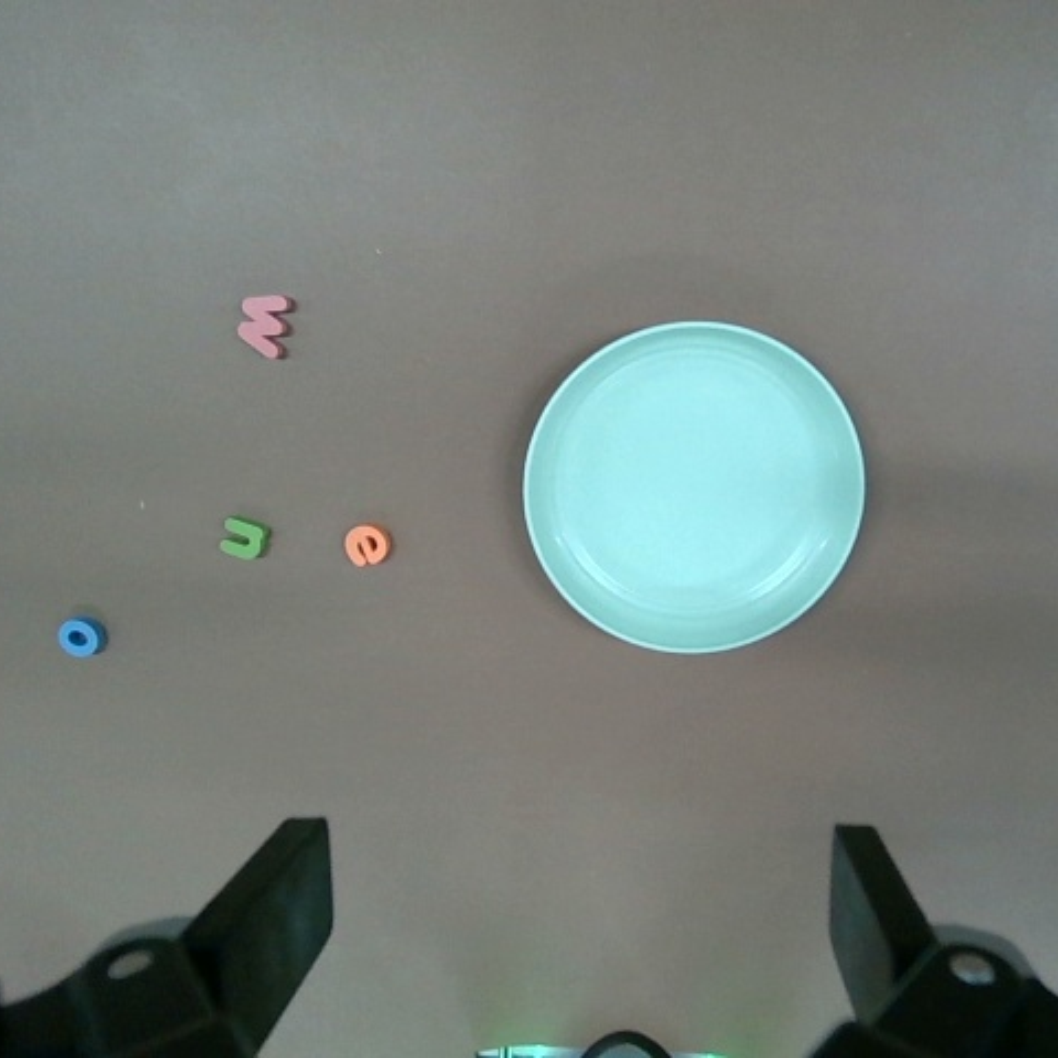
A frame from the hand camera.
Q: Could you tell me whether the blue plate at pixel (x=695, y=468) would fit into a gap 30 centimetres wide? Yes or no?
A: yes
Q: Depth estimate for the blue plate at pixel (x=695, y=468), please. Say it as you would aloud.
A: fifty-one centimetres
